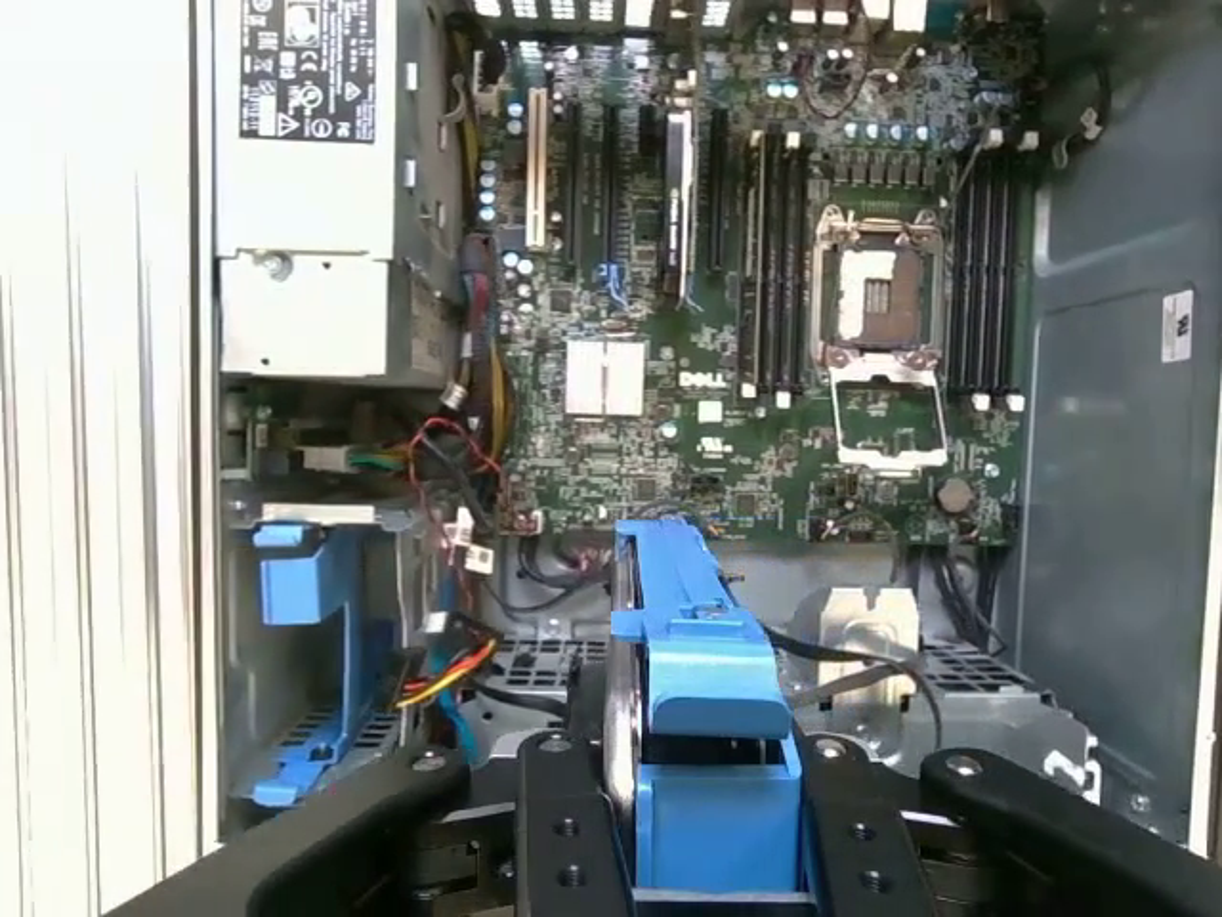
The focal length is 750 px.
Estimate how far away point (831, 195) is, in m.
0.428
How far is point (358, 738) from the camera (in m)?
0.351
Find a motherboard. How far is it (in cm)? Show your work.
Position in the image: (760, 230)
Endpoints: (503, 282), (1024, 282)
Span in the image = 1024 - 503 = 521 px
Real span ~ 30.4 cm
Depth = focal length * real span / span in the image = 750 * 30.4 / 521 = 43.8 cm
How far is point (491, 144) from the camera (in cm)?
41.6
